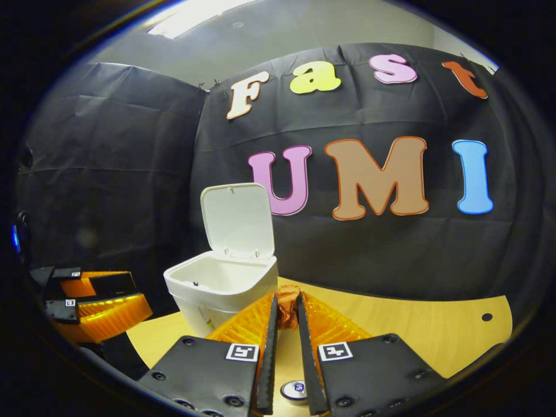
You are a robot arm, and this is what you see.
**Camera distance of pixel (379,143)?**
23.1 in.

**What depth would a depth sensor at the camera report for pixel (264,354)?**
2.3 in.

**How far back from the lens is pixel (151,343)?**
12.6 in.

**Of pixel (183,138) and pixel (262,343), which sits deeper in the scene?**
Pixel (183,138).

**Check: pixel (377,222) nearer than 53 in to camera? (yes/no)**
Yes.

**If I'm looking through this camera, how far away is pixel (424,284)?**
19.8 in.

